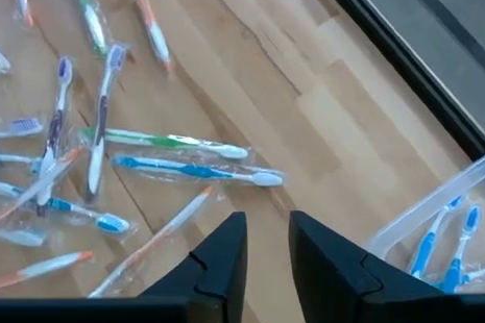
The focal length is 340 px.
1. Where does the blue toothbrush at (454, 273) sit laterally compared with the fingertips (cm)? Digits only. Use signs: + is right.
21.2
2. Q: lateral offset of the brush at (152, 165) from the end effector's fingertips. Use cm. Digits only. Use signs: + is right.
-10.8
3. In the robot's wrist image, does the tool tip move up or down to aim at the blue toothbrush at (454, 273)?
down
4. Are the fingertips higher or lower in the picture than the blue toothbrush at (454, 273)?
higher
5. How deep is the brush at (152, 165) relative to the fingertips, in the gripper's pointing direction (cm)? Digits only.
25.0
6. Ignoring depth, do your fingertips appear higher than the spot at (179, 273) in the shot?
yes
